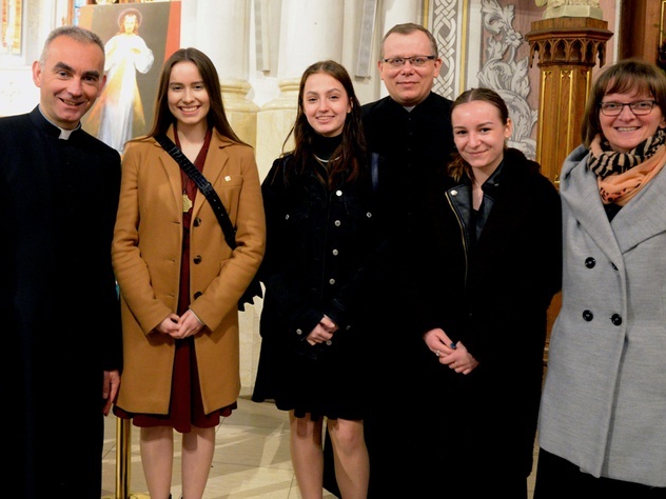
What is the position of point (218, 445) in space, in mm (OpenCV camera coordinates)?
(-603, 1036, 4190)

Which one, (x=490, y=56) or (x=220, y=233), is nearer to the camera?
(x=220, y=233)

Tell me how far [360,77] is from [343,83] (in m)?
2.70

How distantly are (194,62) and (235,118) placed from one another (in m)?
2.51

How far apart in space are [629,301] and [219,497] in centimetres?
208

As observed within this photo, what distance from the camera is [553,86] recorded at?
453 cm

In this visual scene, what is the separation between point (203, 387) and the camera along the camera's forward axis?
2762mm

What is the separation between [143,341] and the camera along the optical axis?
2730 mm

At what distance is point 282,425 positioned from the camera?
453cm

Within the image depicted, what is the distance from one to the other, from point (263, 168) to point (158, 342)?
8.53 feet

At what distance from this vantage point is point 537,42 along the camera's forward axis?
4.58m

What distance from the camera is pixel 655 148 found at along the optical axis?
2166 millimetres

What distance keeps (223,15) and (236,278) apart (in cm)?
311

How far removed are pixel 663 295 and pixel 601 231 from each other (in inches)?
9.2

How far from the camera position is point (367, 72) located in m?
5.41

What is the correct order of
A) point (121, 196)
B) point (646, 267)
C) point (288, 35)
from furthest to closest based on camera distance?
point (288, 35) > point (121, 196) > point (646, 267)

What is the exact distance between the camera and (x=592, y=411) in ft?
7.19

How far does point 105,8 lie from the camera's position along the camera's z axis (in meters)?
5.51

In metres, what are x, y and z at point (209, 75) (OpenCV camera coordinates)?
(-0.43, -0.61, 2.77)

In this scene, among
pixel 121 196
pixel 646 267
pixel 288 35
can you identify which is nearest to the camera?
pixel 646 267

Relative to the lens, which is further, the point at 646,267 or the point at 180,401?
the point at 180,401

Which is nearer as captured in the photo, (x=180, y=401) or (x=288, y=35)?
(x=180, y=401)

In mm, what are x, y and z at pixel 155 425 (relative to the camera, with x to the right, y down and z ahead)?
(-624, 620, 2794)
